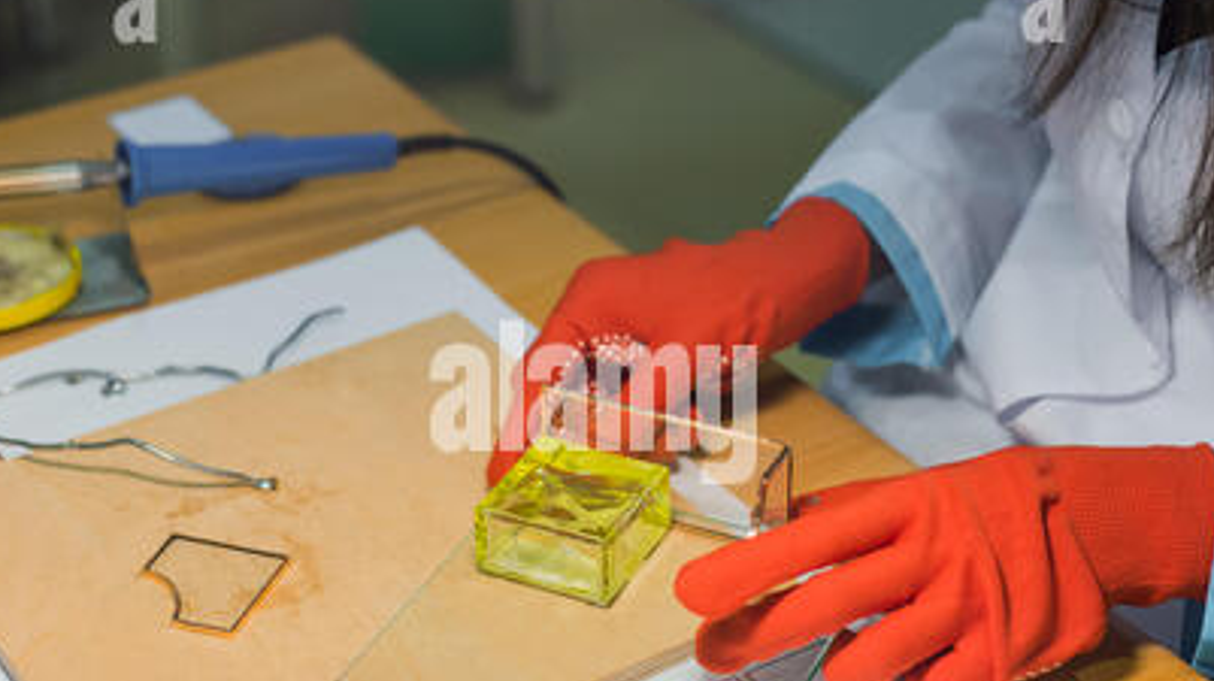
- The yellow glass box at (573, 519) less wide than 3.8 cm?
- no
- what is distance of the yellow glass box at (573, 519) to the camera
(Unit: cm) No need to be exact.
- I'd estimate 94 cm.
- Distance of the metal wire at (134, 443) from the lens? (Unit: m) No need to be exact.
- I'd say 1.01 m.
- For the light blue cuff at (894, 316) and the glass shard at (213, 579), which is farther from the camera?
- The light blue cuff is deeper.
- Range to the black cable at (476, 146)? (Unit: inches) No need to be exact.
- 49 in.
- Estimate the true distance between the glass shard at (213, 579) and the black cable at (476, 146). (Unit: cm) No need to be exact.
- I get 38 cm.
